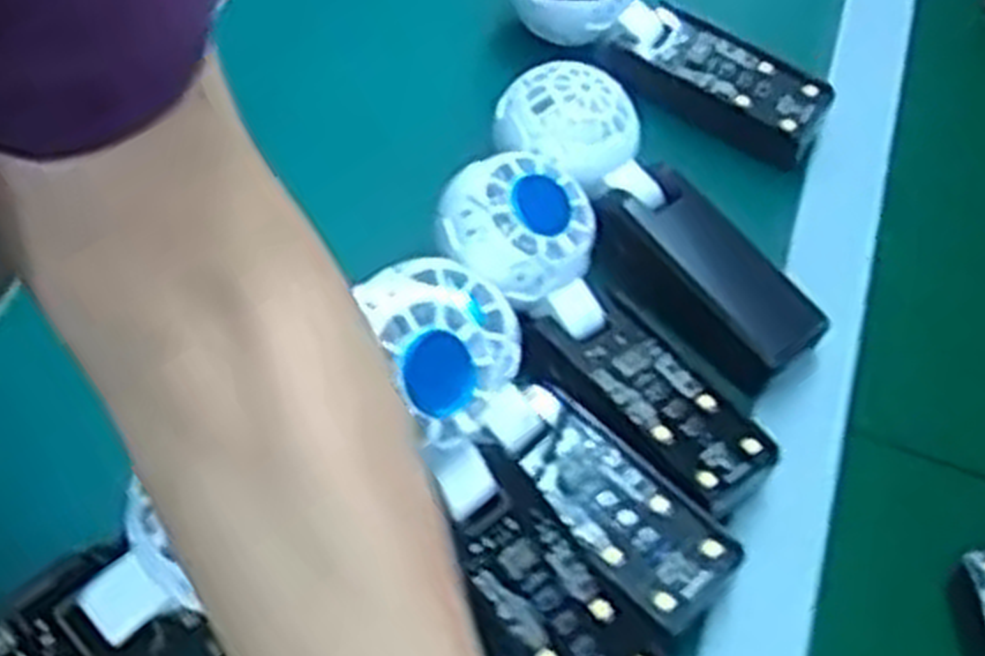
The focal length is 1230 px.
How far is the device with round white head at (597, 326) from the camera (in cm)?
48.4
